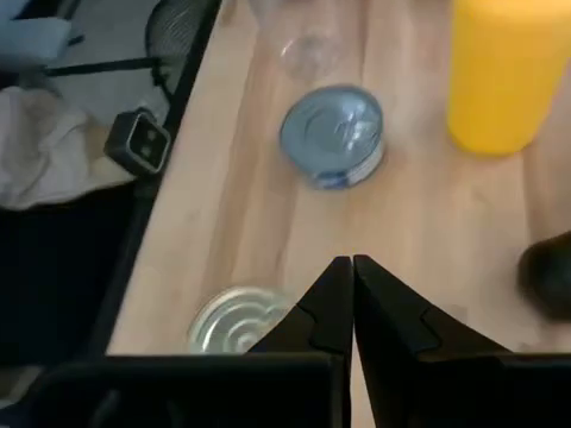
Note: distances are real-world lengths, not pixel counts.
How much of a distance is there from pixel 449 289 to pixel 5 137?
643 millimetres

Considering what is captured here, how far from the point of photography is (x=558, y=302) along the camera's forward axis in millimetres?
203

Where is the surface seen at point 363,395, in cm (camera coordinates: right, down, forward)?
(5.2, 11.9, 25.1)

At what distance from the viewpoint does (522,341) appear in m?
0.23

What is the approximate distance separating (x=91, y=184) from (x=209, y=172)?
1.024ft

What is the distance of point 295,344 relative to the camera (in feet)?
0.20

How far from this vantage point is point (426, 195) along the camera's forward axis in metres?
0.29

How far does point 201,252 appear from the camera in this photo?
33.8 cm

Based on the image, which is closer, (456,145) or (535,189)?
(535,189)

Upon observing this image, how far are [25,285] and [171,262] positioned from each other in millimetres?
373

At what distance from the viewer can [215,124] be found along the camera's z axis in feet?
1.30

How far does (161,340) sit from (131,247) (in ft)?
0.31

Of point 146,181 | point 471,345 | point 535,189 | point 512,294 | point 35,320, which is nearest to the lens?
point 471,345

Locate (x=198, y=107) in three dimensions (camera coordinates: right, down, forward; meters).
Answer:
(-0.090, -0.112, 0.414)

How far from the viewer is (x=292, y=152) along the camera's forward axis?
0.31m

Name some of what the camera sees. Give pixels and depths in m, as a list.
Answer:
- tuna can (332, 134): 0.310 m

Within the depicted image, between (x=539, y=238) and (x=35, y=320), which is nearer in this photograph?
(x=539, y=238)

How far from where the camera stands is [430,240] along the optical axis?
278 mm
